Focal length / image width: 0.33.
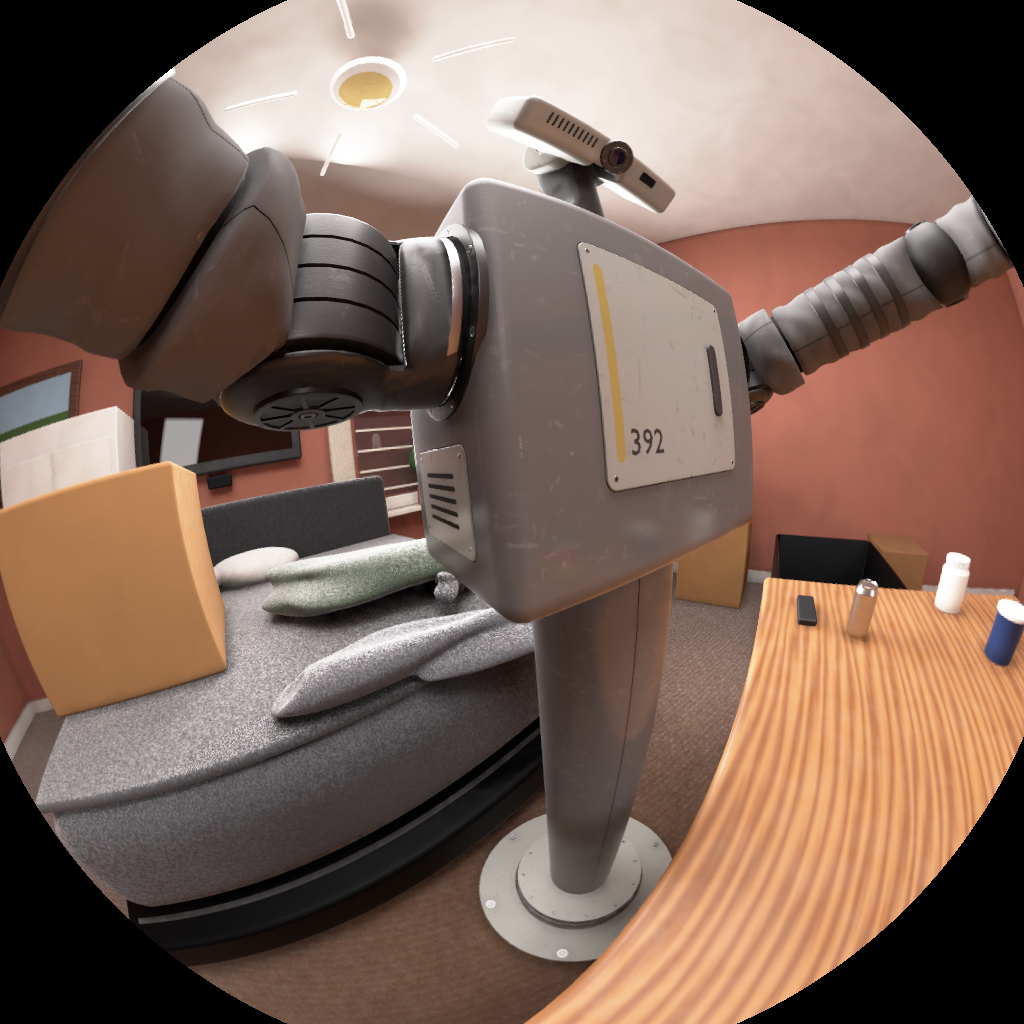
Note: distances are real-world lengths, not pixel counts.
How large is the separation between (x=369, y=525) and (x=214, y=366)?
2353 mm

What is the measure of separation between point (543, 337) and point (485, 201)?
0.092 m

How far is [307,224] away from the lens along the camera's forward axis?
9.9 centimetres

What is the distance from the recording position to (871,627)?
41.4 centimetres

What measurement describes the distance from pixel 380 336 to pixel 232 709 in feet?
2.926

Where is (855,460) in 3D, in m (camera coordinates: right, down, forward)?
(2.478, -0.371, 1.504)

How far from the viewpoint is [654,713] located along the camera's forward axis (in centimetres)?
32.0

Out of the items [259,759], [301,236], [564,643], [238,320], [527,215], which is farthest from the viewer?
[259,759]

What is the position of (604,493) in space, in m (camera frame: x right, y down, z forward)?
(0.052, -0.010, 0.186)

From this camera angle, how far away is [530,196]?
140mm

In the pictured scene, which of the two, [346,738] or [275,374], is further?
[346,738]

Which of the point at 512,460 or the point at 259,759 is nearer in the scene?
the point at 512,460

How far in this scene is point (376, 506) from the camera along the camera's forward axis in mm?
2279

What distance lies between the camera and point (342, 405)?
0.524 ft

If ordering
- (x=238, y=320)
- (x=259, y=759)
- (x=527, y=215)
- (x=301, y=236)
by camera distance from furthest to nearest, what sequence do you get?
(x=259, y=759)
(x=527, y=215)
(x=301, y=236)
(x=238, y=320)

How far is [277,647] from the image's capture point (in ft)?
2.645

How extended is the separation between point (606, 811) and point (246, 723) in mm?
732

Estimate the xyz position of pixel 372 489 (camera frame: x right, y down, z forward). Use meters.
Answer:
(-0.989, -0.160, 2.248)

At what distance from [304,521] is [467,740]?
177.0 cm

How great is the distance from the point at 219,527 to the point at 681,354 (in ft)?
7.411

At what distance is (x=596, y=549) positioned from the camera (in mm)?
188

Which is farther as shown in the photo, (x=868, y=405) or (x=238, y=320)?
(x=868, y=405)

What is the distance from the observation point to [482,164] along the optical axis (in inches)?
48.56
